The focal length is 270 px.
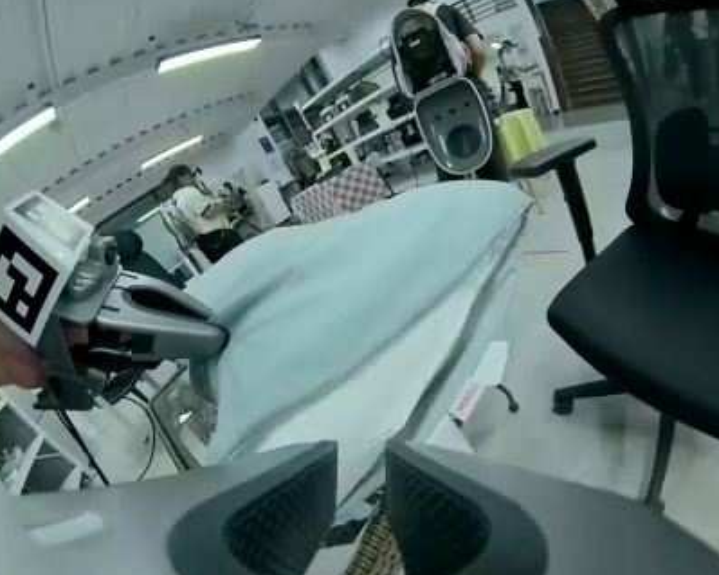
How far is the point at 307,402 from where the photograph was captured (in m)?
0.16

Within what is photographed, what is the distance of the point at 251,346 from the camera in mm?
197

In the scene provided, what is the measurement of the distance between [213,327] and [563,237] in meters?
1.85

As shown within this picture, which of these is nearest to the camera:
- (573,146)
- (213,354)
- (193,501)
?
(193,501)

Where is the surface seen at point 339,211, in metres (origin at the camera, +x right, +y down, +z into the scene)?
(-0.192, -0.736, 2.593)

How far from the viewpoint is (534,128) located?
4.839 feet

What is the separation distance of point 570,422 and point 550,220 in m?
1.47

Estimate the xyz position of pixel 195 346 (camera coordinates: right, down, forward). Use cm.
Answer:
(-12.8, 4.5, 18.9)

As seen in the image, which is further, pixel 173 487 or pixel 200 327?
pixel 200 327

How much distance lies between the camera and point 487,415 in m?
0.81

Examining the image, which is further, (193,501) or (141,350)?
(141,350)

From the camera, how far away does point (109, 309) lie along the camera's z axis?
0.500 ft

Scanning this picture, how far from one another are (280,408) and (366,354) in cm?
6.7

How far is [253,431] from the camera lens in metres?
0.16

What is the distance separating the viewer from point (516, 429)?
2.365 ft

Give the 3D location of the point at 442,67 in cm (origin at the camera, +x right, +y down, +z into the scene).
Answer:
(39.0, -106.0, 108.8)

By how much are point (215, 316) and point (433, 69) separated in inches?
58.13

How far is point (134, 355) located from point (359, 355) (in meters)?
0.17

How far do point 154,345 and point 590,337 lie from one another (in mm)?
640

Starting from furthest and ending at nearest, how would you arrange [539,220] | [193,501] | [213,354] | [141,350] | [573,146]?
[539,220]
[573,146]
[213,354]
[141,350]
[193,501]

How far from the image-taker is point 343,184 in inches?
100.83

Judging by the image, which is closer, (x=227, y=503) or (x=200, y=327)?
(x=227, y=503)

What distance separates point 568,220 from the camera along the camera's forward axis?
4.979 feet
